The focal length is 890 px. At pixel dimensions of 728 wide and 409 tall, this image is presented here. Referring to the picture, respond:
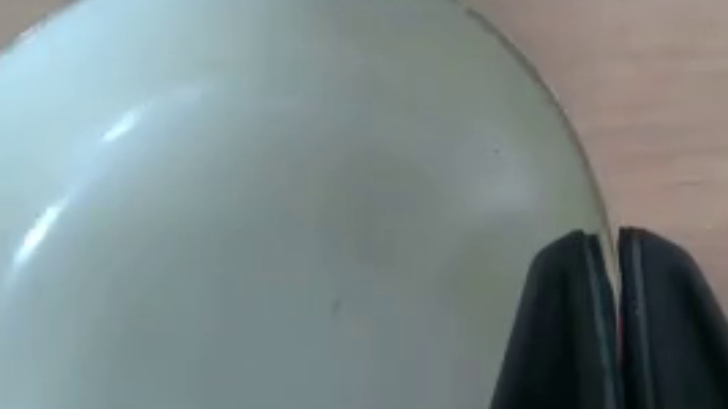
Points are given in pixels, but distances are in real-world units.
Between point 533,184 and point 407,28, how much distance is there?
0.124ft

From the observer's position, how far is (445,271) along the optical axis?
160 mm

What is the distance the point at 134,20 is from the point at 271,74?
28 millimetres

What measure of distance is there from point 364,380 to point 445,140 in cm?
4.6

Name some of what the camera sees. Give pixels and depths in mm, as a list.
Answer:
- small bowl [167,339]: 179 mm

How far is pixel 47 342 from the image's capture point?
184mm

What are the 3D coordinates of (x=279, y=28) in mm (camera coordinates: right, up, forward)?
(-15, 33, 179)

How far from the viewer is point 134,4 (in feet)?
0.607

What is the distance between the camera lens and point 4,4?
242 mm

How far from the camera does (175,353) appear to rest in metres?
0.178

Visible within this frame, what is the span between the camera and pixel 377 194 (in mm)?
171

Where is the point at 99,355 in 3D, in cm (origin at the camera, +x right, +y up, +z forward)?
(-4.9, -2.9, 18.2)

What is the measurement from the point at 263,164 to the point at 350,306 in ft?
0.111

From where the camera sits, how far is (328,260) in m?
0.172

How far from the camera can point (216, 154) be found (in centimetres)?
18.5
